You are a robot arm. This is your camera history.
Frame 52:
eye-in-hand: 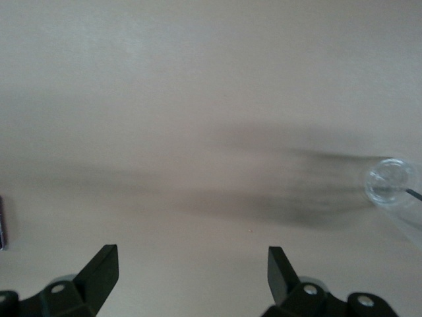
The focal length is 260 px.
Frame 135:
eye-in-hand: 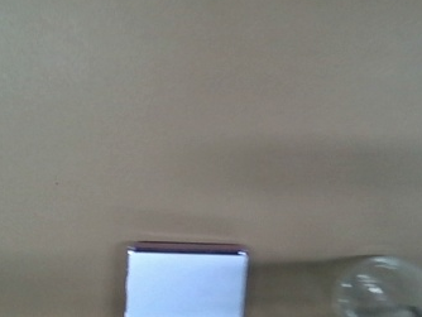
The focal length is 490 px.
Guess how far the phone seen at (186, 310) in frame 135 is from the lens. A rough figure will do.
312 mm
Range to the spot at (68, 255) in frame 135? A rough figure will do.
315 mm
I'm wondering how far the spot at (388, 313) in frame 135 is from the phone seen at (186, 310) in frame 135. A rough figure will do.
143 mm
